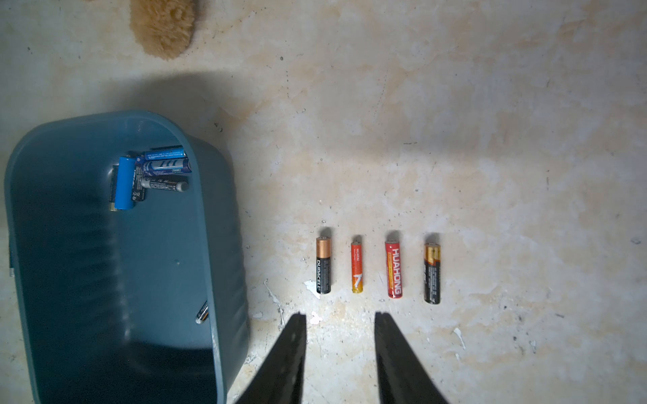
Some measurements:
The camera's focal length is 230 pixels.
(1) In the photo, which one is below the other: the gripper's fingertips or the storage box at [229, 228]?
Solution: The gripper's fingertips
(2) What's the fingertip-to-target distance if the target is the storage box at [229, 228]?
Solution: Approx. 14.4 centimetres
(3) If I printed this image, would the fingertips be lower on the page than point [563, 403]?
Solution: No
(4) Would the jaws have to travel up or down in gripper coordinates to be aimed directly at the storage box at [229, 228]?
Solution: Down
